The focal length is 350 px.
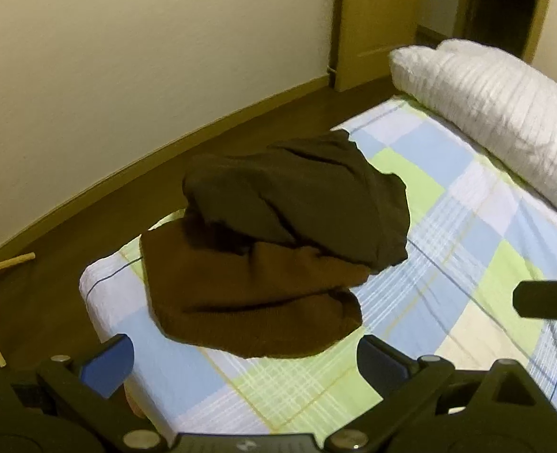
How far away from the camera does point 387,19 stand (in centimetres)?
151.0

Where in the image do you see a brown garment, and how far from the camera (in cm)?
(253, 305), 39.9 cm

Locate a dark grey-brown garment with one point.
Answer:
(301, 196)

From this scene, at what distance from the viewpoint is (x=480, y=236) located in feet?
1.771

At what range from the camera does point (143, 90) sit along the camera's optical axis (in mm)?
1046

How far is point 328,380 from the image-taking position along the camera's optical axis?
376 mm

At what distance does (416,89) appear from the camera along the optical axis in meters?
0.715

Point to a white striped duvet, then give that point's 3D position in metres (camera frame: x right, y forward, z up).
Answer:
(528, 120), at (0.538, 0.599, 0.244)

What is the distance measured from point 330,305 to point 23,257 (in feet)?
3.662

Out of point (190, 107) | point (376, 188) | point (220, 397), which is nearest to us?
point (220, 397)

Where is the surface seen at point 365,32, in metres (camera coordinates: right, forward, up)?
(0.420, 1.479, 0.929)

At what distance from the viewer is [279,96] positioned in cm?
147.9

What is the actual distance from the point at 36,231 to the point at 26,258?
103mm

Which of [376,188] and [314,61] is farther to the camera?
[314,61]

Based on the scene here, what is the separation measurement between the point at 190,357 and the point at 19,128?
888 mm

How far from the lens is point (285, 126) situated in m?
1.441

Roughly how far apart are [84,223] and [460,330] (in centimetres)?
118.9

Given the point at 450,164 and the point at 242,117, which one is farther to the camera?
the point at 242,117

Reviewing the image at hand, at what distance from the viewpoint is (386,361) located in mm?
112

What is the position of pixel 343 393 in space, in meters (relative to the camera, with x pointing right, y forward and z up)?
(0.076, 0.368, -0.187)
